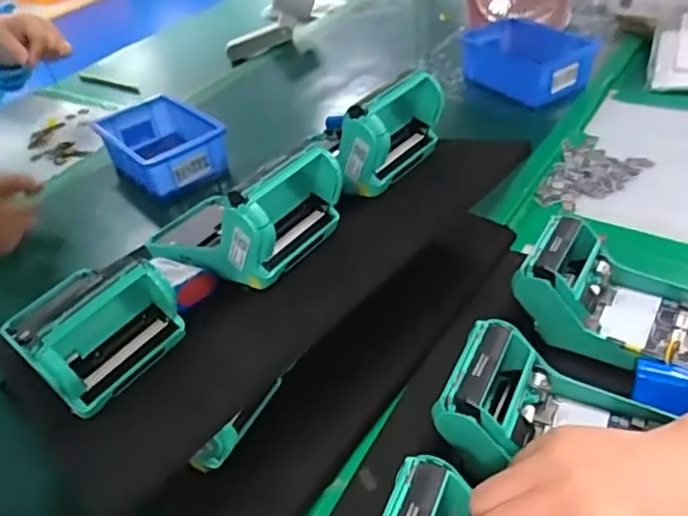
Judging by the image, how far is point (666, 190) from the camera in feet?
1.890

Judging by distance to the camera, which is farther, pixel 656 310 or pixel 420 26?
pixel 420 26

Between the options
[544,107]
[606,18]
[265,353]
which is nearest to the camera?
[265,353]

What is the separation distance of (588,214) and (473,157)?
0.176 metres

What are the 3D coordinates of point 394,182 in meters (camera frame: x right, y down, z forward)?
(0.036, -0.054, 0.433)

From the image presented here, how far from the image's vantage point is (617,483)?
25.1cm

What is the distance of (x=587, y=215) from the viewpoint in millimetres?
560

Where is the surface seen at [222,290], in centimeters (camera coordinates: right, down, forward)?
(-7.8, 2.1, 38.8)

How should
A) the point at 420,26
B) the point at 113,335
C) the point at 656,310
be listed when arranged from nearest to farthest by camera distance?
the point at 113,335, the point at 656,310, the point at 420,26

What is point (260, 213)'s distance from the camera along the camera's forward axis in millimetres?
332

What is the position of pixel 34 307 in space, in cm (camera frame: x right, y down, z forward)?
(-22.2, 3.6, 43.4)

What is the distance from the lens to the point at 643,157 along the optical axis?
61.0 cm

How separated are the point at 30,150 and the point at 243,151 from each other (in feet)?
0.986

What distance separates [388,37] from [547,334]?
66.2cm

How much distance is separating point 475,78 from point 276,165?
0.487 metres

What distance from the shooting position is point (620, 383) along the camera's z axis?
1.306 feet

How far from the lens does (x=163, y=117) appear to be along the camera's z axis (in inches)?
27.81

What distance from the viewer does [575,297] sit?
39.2cm

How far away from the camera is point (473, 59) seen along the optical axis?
74.7cm

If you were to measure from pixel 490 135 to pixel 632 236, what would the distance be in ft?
0.851

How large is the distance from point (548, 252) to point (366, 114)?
0.152 m

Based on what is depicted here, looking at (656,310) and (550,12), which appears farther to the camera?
(550,12)

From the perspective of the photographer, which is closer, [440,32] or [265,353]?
[265,353]
